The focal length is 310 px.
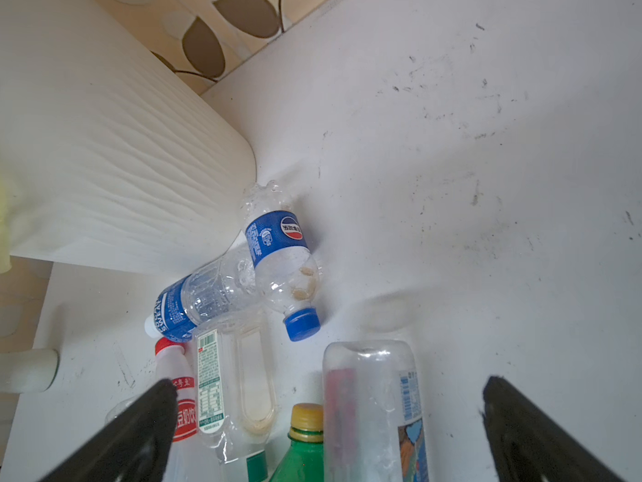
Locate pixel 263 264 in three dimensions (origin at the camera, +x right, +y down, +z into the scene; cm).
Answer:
(-5.3, 2.0, 29.1)

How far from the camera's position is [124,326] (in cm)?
48.8

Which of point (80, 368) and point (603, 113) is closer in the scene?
point (603, 113)

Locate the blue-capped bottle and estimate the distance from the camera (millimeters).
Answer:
[282, 258], 289 millimeters

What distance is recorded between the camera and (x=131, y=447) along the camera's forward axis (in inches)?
3.26

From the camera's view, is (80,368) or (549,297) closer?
(549,297)

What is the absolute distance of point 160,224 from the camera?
31.9 cm

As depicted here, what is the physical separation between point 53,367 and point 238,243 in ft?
1.428

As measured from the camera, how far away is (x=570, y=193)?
0.230 meters

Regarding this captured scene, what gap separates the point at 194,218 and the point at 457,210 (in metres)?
0.272

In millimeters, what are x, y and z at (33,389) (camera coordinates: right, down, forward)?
(-477, 227, 535)

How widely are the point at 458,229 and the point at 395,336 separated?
10.3 centimetres

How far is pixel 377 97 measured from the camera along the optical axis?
1.144 ft

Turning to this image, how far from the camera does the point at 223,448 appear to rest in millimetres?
272

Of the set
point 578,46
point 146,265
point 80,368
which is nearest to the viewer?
point 578,46

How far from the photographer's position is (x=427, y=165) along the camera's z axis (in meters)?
0.297

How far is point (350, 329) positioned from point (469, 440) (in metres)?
0.117

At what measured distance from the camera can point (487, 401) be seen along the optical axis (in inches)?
3.93
